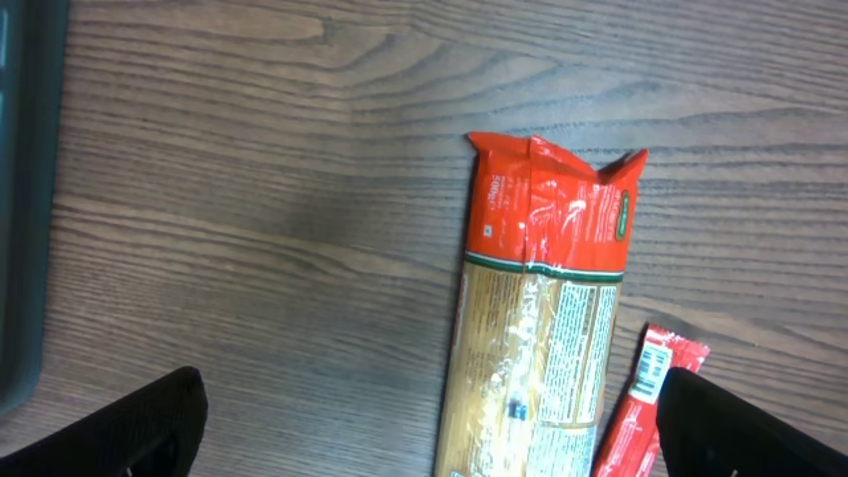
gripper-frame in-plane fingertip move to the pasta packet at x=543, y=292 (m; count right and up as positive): (0.058, -0.043)
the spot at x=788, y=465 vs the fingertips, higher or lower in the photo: lower
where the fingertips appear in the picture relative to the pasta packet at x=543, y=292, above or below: below
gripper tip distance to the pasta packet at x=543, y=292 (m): 0.129
